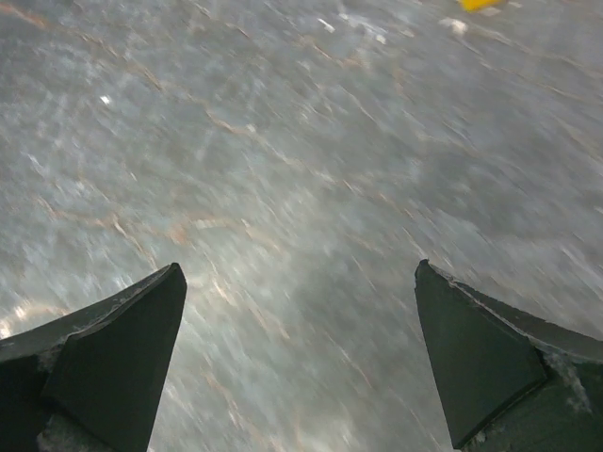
the surface at (53, 138) to the table at (283, 123) straight line - 16.0 centimetres
shallower of the surface at (53, 138) and the surface at (101, 327) - the surface at (101, 327)
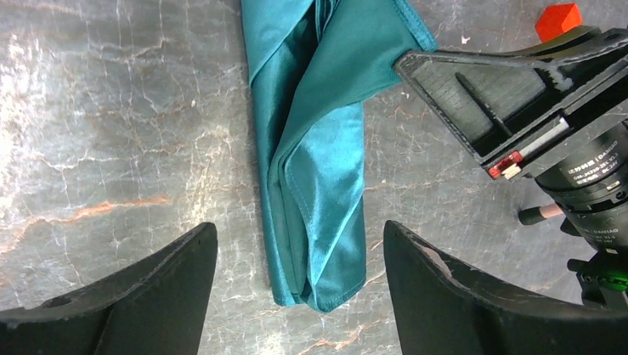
the surface at (70, 165) to the red cube at (557, 20) straight line - 42.0 centimetres
shallower of the red cube at (557, 20) and the surface at (70, 165) - the surface at (70, 165)
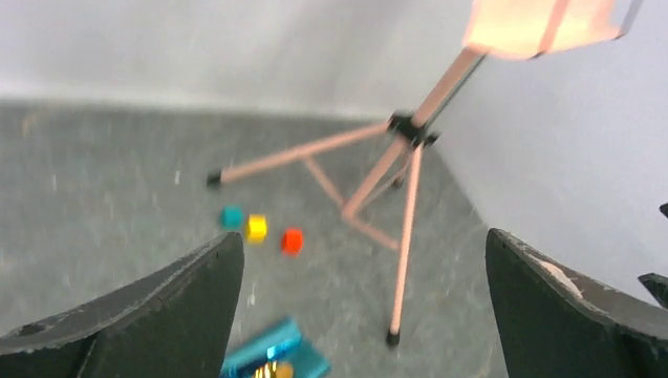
the cubes at (256, 228) to the surface at (493, 138) straight line - 60.5 centimetres
